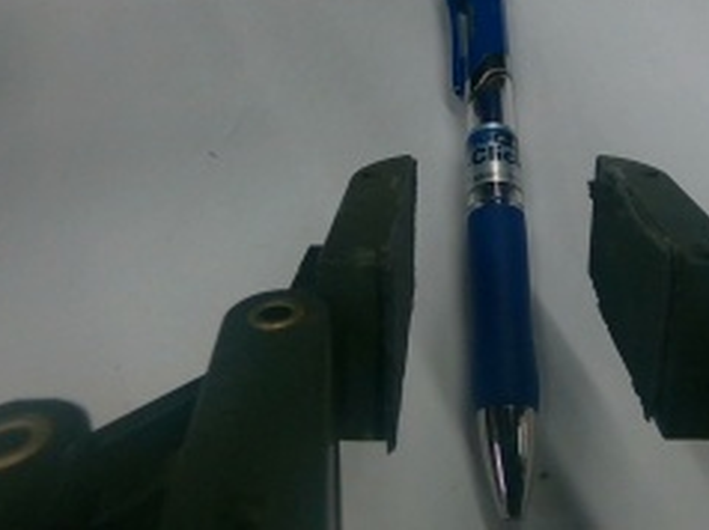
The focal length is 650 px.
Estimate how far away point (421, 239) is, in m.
0.13
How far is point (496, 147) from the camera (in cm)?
13.5
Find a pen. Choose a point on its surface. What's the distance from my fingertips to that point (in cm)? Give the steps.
Where the fingertips would meet: at (500, 209), depth: about 11.2 cm
Pen: at (504, 364), depth: about 10.8 cm
Forward = object depth - fingertip depth = 10.8 - 11.2 = -0.4 cm
Right of the fingertips: about 0.1 cm
Down from the fingertips: about 2.6 cm
Distance = sqrt(forward^2 + right^2 + down^2) = sqrt((-0.4)^2 + 0.1^2 + 2.6^2) = 2.6 cm
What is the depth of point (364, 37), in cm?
17.1
